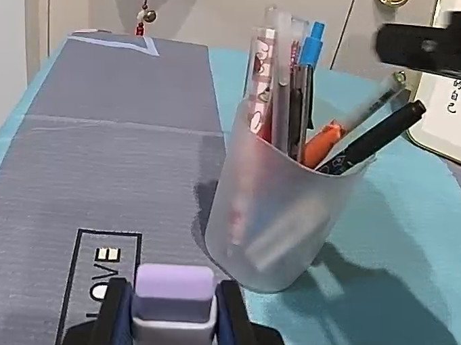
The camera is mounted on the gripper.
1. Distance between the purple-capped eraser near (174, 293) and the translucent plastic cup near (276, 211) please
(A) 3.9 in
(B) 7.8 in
(A)
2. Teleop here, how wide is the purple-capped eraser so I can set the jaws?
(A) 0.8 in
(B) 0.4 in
(A)
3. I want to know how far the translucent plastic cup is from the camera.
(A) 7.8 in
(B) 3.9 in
(A)
